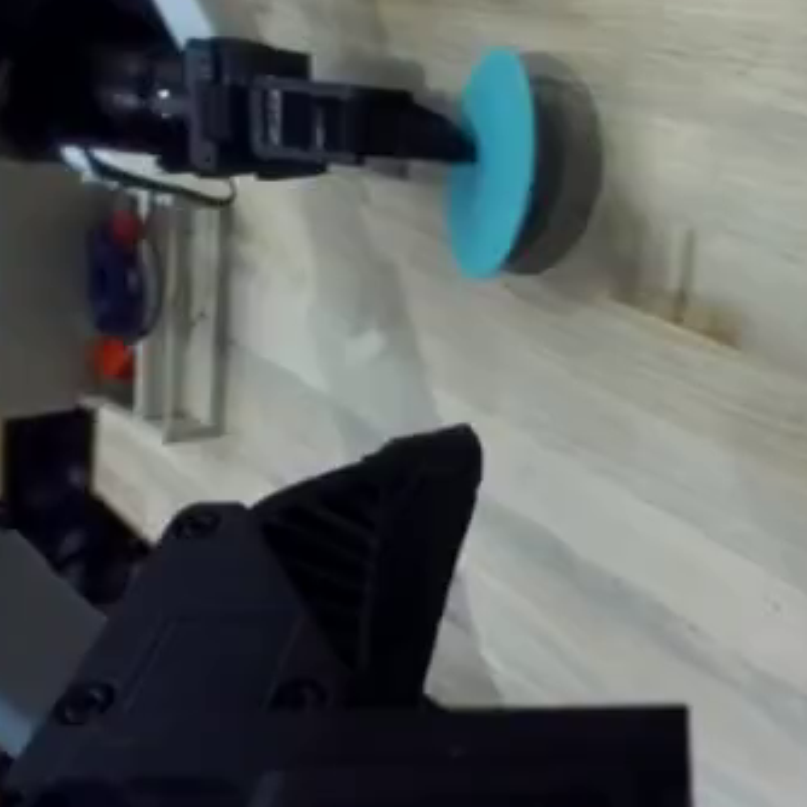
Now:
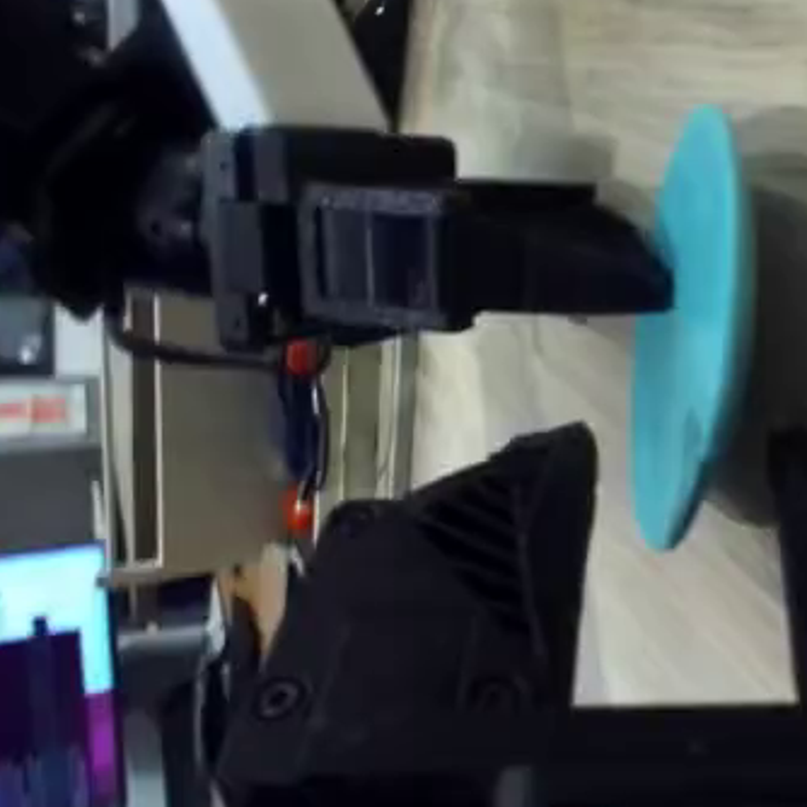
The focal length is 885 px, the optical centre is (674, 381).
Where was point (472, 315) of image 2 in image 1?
[366, 157]
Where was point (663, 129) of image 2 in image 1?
[458, 57]
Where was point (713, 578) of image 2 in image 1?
[503, 307]
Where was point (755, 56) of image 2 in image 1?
[516, 21]
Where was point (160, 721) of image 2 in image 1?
out of view
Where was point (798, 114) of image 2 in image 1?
[543, 53]
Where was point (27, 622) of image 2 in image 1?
out of view
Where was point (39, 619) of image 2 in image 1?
out of view
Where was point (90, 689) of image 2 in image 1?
out of view
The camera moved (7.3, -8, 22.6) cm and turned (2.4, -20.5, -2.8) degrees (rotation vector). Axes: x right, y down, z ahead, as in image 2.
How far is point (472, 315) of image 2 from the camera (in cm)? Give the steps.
In image 1: (366, 157)
Lens distortion: small
With the camera's turn undone = (366, 157) rotated by (-2.4, 20.5, 2.8) degrees = (705, 201)
Parallax in x = 705 - 472 = 233 px
Pixels from centre = 705 - 674 = 31 px
Depth = (focal length × move right - pixels from centre × move ahead) / parallax = (885 × 7.3 - 31 × 22.6) / 233 = (6460.5 - 700.6) / 233 = 5759.9 / 233 = 24.7 cm
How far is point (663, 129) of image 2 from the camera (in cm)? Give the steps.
In image 1: (458, 57)
Lens distortion: small
With the camera's turn undone = (458, 57) rotated by (-2.4, 20.5, 2.8) degrees = (795, 102)
Parallax in x = 795 - 663 = 132 px
Pixels from centre = 795 - 674 = 121 px
Depth = (focal length × move right - pixels from centre × move ahead) / parallax = (885 × 7.3 - 121 × 22.6) / 132 = (6460.5 - 2734.6) / 132 = 3725.9 / 132 = 28.2 cm
